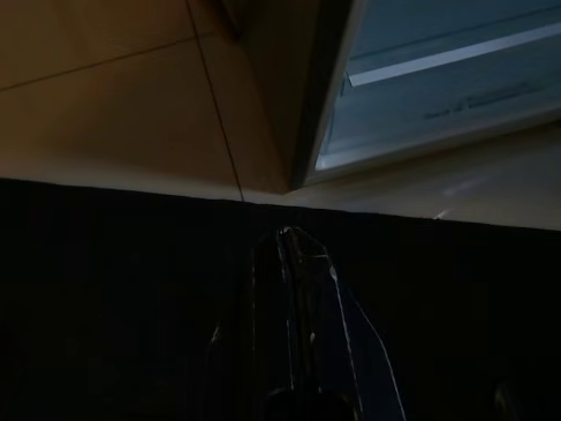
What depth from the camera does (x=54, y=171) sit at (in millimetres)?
767

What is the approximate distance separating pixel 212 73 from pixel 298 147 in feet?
1.081

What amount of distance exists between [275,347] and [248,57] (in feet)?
2.512

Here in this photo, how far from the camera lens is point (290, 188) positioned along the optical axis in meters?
0.722

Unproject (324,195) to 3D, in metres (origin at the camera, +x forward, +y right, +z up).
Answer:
(0.739, 0.068, 0.024)

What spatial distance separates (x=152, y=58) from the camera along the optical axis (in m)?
0.805

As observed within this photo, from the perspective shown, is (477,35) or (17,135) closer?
(477,35)

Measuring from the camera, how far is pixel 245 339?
7.6cm

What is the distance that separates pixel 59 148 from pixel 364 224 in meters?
0.519

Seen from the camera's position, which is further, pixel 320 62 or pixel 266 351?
pixel 320 62

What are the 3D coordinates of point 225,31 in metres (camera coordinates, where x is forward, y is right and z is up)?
(0.780, -0.093, 0.302)

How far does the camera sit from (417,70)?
0.461m

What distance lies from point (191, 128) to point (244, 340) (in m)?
0.732

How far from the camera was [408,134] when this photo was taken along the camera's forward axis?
2.135 ft

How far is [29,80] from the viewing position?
31.32 inches

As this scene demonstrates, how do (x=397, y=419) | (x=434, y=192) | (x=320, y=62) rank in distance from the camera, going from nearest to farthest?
(x=397, y=419) → (x=320, y=62) → (x=434, y=192)

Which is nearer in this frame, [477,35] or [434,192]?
[477,35]

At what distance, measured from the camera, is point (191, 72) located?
0.800 m

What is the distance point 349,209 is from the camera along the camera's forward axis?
733 mm

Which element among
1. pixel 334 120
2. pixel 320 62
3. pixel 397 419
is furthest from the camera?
pixel 334 120

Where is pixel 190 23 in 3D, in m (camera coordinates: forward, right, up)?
(0.818, -0.159, 0.333)

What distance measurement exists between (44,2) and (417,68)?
715mm

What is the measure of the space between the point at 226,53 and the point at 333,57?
47.5 centimetres
